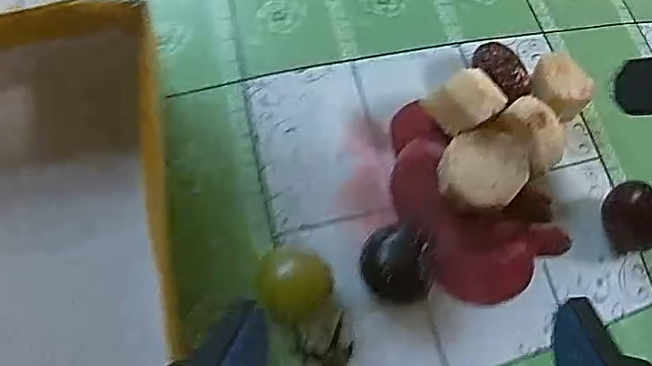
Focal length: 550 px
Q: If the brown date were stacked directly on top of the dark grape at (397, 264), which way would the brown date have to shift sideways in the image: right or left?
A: left
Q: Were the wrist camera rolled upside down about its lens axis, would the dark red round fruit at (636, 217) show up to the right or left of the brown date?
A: left
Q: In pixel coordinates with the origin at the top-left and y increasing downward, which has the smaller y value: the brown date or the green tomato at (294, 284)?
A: the brown date
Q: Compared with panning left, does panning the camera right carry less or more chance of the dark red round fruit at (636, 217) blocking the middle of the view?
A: more
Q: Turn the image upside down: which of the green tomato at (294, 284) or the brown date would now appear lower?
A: the brown date
